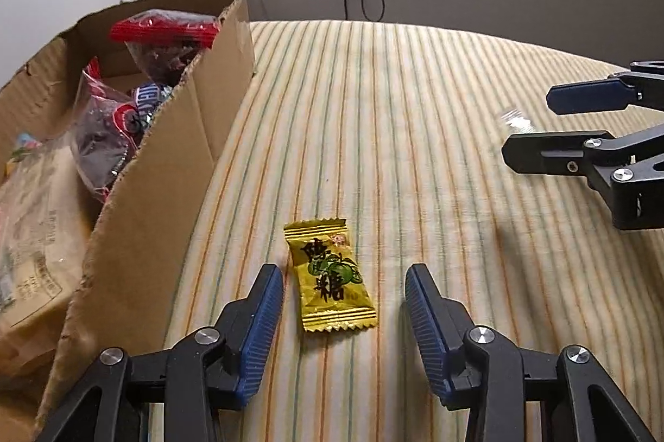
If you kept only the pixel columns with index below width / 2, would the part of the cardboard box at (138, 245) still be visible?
Yes
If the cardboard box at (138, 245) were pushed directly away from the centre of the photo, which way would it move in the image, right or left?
Left
